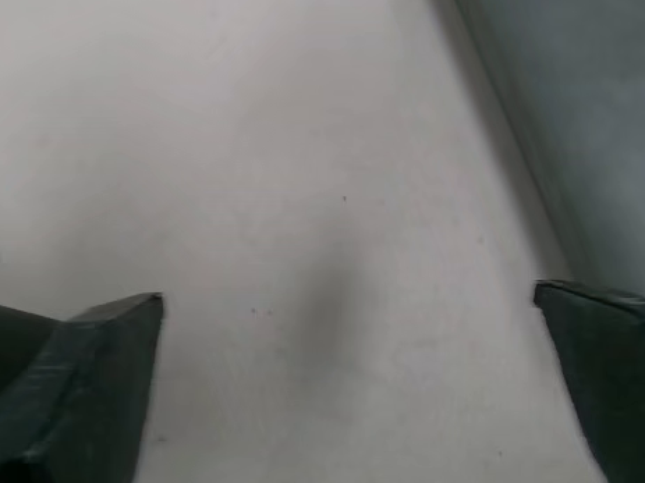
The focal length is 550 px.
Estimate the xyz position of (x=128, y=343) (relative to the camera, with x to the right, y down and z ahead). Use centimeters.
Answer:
(-2.9, 1.6, 8.2)

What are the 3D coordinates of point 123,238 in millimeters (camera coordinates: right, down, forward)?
(-69, -1, 187)

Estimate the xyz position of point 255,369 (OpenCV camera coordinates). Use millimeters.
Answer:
(-21, 41, 174)

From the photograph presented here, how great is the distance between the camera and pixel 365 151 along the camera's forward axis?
0.18 m

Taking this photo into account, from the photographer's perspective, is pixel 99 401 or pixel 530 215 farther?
pixel 530 215

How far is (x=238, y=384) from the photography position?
0.17 metres

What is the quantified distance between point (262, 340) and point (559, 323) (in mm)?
100

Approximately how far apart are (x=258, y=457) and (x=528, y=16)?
6.30 inches

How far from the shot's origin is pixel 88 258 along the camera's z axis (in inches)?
7.36

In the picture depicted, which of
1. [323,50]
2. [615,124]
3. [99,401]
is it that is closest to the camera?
[99,401]

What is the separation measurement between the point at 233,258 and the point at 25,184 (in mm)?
84

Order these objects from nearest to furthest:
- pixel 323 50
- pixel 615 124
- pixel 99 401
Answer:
pixel 99 401 < pixel 615 124 < pixel 323 50

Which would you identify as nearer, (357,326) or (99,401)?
(99,401)

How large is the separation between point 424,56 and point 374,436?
126mm

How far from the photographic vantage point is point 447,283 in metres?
0.17

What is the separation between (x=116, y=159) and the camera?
193 mm

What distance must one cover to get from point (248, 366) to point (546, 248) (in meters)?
0.10

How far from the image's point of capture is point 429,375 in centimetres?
16.9

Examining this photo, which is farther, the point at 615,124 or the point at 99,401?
the point at 615,124

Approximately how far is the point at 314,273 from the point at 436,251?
0.129 ft

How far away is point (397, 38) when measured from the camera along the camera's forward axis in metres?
0.19

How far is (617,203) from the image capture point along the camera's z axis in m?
0.16

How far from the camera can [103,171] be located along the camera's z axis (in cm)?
19.3
